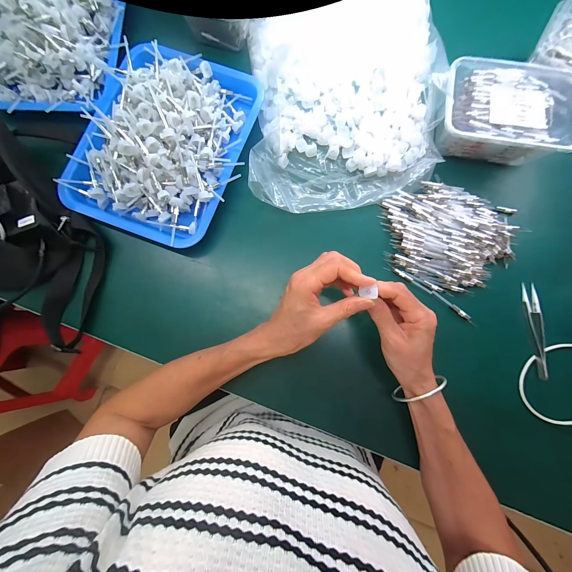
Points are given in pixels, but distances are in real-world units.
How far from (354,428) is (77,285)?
0.44 metres

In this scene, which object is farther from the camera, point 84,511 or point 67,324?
point 67,324

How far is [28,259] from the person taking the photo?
35.0 centimetres

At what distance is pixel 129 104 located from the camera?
1.130ft

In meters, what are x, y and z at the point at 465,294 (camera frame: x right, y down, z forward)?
(0.251, 0.013, 0.353)

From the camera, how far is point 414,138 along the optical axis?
14.85 inches

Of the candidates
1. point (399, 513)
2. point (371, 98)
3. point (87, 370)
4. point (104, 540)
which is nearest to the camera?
point (104, 540)

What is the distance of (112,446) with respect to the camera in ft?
0.77

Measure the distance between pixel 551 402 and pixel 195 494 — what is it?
0.44 m

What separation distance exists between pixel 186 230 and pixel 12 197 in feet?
0.75

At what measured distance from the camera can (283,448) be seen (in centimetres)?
26.2

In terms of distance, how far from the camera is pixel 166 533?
0.583ft

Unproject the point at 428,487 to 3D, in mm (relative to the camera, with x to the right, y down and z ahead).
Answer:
(168, 238, 298)

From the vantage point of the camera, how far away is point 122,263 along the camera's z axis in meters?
0.37

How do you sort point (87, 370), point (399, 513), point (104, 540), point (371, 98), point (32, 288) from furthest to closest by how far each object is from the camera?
1. point (87, 370)
2. point (371, 98)
3. point (32, 288)
4. point (399, 513)
5. point (104, 540)

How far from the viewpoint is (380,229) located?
1.209ft

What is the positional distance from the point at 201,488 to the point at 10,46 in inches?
25.13

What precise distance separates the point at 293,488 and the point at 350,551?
0.06m

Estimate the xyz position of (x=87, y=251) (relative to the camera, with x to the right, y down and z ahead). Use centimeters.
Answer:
(-29.3, -5.1, 37.2)

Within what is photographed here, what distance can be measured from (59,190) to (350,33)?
512mm

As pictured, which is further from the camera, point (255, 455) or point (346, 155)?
point (346, 155)

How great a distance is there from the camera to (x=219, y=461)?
236 mm

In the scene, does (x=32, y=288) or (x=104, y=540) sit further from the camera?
(x=32, y=288)
